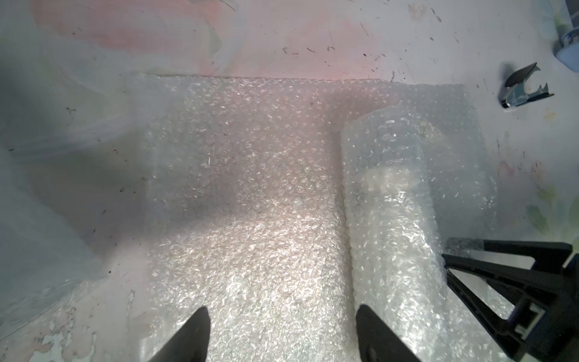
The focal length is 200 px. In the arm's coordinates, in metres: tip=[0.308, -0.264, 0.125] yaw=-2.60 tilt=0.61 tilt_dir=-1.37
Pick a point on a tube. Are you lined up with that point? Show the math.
Tube: pixel (385, 185)
Spot straight below the gripper: (258, 258)
Error right in the picture ≈ 0.118 m
Error up in the picture ≈ 0.066 m
Picture right, in the arm's axes = (cos(yaw), sin(yaw)) = (cos(-2.60), sin(-2.60)) = (-0.857, -0.516)
Picture up, in the arm's axes = (-sin(yaw), cos(yaw)) = (0.516, -0.857)
Move = error right * picture right + error up * picture up = 0.118 * (-0.857, -0.516) + 0.066 * (0.516, -0.857) = (-0.067, -0.117) m
New position = tip + move = (0.308, -0.264) + (-0.067, -0.117) = (0.241, -0.381) m
Distance to move = sqrt((-0.067)^2 + (-0.117)^2) = 0.135 m
Lined up (within 0.02 m)? 0.135 >= 0.02, so no
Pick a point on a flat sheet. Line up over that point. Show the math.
Flat sheet: pixel (250, 194)
Spot straight below the gripper: (258, 258)
Error right in the picture ≈ -0.009 m
Error up in the picture ≈ 0.058 m
Picture right, in the arm's axes = (cos(yaw), sin(yaw)) = (cos(-2.60), sin(-2.60)) = (-0.857, -0.516)
Picture up, in the arm's axes = (-sin(yaw), cos(yaw)) = (0.516, -0.857)
Move = error right * picture right + error up * picture up = -0.009 * (-0.857, -0.516) + 0.058 * (0.516, -0.857) = (0.038, -0.045) m
New position = tip + move = (0.308, -0.264) + (0.038, -0.045) = (0.346, -0.309) m
Distance to move = sqrt(0.038^2 + (-0.045)^2) = 0.059 m
Lined up already (within 0.02 m)? 0.059 >= 0.02, so no
